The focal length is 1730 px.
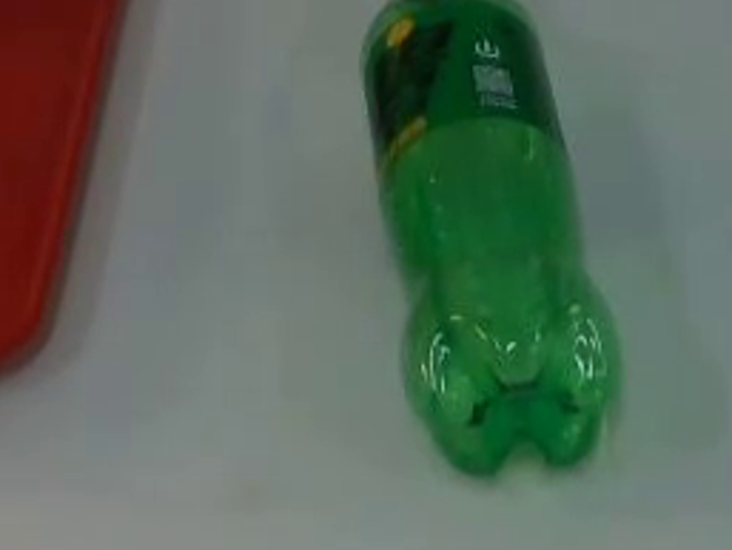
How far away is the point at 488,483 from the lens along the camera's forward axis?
501mm

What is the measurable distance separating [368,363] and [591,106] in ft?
0.46

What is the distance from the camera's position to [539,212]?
1.686ft

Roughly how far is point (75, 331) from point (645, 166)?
197 mm

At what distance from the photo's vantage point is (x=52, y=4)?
0.68m

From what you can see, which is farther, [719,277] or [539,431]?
[719,277]

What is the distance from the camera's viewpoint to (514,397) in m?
0.48

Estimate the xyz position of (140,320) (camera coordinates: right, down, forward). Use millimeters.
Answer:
(-71, 15, 566)

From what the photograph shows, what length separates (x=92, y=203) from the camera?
60.8cm

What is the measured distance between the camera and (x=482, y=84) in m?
0.54

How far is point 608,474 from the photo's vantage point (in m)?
0.50

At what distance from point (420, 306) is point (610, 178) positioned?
11.6 cm

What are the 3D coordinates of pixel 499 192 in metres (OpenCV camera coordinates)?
(0.039, -0.024, 0.515)

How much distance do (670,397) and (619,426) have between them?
19 mm

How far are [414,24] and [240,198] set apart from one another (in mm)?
87

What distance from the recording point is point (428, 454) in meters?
0.51

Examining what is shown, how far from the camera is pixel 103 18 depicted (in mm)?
667

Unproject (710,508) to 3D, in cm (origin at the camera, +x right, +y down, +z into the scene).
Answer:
(9.8, 6.6, 48.4)

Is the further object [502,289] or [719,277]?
[719,277]

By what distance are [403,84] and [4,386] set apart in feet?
0.51
